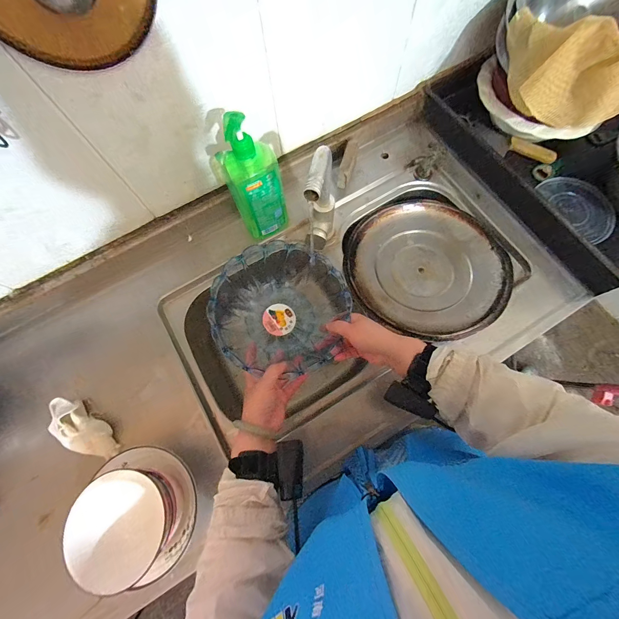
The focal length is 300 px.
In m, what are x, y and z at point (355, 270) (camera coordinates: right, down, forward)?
(0.099, -0.083, 0.634)

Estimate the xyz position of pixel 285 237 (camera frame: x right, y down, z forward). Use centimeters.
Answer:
(-5.4, -16.1, 66.1)

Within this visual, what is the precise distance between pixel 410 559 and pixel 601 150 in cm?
91.2

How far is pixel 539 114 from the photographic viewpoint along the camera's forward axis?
1.720 feet

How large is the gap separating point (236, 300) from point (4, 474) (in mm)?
524

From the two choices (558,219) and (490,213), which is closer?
(558,219)

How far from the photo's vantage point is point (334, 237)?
65.3cm

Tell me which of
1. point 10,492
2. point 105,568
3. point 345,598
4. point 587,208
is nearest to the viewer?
point 345,598

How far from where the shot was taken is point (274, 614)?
0.709 ft

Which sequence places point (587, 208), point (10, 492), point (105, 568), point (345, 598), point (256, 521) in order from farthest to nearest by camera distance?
point (587, 208), point (10, 492), point (105, 568), point (256, 521), point (345, 598)

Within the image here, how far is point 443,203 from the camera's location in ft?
2.229

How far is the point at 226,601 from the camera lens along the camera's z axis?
11.19 inches

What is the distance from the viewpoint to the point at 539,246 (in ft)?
2.009

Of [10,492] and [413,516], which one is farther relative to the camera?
[10,492]

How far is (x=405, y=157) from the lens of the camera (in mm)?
702

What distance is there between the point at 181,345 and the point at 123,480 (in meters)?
0.242

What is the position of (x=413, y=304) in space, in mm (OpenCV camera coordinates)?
(217, -10, 619)

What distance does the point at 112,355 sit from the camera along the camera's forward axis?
23.03 inches

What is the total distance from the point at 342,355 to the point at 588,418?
309 millimetres

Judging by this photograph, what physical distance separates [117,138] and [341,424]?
0.596m

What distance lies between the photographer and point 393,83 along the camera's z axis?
2.096 feet

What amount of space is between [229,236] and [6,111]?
357 mm

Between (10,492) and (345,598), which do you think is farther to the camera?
(10,492)
